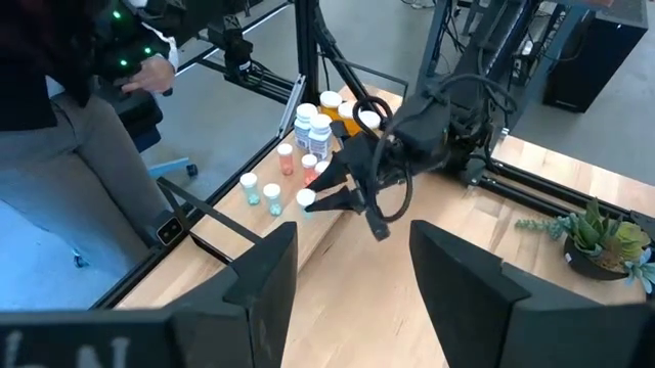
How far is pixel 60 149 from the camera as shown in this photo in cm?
72.7

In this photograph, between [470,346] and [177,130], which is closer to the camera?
[470,346]

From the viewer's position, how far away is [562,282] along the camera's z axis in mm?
545

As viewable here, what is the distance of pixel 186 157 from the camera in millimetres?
1791

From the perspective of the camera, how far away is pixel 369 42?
274.0 centimetres

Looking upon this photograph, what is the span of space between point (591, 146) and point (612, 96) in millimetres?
646

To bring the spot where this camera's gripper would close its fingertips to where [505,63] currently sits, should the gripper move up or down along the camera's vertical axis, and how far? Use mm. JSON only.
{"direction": "up", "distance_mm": 195}

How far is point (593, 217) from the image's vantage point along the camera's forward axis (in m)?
0.502

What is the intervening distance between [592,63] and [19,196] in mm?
2678

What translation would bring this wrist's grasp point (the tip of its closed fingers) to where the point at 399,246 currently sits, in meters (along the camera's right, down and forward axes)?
(0.121, 0.097, 0.481)

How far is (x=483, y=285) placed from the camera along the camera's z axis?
66 mm

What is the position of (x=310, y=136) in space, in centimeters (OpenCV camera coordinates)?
(-3.0, -8.8, 62.6)

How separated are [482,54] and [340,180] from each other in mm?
260

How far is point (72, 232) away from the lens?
2.764 ft

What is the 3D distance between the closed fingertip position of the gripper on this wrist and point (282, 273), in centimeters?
3.6

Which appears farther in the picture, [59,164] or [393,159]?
[59,164]

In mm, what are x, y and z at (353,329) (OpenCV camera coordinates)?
(41, 224, 500)

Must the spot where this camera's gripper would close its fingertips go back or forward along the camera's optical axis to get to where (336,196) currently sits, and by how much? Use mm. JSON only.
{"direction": "forward", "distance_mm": 352}

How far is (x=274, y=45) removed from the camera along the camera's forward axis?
2769mm

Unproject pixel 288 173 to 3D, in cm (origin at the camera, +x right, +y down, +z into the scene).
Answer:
(-7.4, -1.8, 63.5)

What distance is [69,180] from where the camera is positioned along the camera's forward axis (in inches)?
30.26

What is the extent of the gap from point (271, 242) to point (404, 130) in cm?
32.3

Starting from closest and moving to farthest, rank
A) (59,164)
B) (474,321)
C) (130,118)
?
1. (474,321)
2. (59,164)
3. (130,118)

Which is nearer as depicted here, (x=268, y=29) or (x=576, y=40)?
(x=576, y=40)

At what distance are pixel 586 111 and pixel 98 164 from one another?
272.2 cm

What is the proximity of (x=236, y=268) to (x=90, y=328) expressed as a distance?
0.038m

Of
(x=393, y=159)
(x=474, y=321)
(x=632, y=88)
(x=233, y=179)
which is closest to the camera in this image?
(x=474, y=321)
